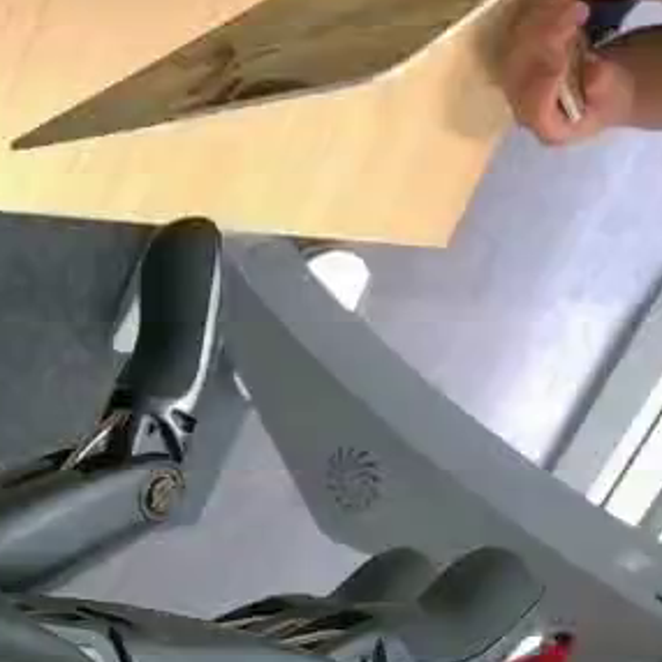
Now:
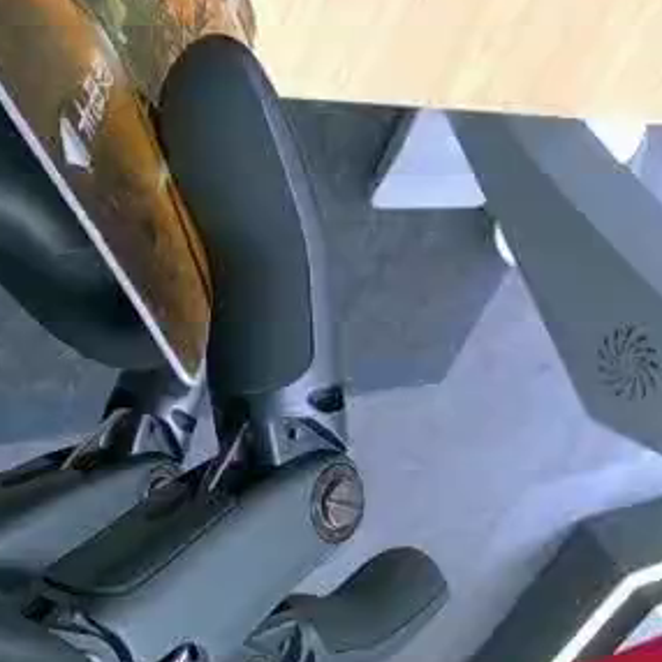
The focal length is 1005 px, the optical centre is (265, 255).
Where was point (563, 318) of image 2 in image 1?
[295, 444]
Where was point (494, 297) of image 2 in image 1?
[238, 436]
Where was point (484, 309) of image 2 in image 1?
[231, 448]
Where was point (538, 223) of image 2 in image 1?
[267, 357]
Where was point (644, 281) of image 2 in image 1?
[361, 402]
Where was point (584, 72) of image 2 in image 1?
[231, 192]
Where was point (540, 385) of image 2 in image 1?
[293, 521]
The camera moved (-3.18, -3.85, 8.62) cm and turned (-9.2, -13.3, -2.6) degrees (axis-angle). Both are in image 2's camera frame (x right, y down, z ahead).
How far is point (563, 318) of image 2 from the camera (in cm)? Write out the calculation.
Match in image 1: (295, 444)
Lens distortion: small
Without the rotation = (295, 444) rotated by (9.2, 13.3, 2.6) degrees = (527, 290)
Disparity in x = 527 - 563 = -36 px
Pixels from centre = 527 - 265 = 262 px
Depth = (focal length · move right - pixels from centre · move ahead) / disparity = (1005 · (-3.18) - 262 · 8.62) / (-36) = (-3195.9 - 2258.44) / (-36) = -5454.34 / (-36) = 151.5 cm
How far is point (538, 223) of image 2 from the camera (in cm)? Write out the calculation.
Match in image 1: (267, 357)
Lens distortion: small
Without the rotation = (267, 357) rotated by (9.2, 13.3, 2.6) degrees = (504, 201)
Disparity in x = 504 - 538 = -34 px
Pixels from centre = 504 - 265 = 239 px
Depth = (focal length · move right - pixels from centre · move ahead) / disparity = (1005 · (-3.18) - 239 · 8.62) / (-34) = (-3195.9 - 2060.18) / (-34) = -5256.08 / (-34) = 154.6 cm
